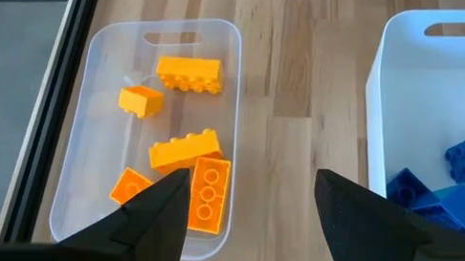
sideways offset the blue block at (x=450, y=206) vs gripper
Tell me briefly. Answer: Something like 14.4cm to the right.
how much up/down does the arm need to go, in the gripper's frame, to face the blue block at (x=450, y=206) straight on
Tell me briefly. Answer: Target offset 6.7cm down.
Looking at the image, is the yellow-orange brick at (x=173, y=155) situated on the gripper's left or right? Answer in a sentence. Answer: That's left.
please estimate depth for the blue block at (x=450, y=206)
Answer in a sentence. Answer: It's 21.5cm away.
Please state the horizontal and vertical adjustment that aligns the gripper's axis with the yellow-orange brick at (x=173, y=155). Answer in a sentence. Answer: Move 6.3cm to the left and 6.3cm down.
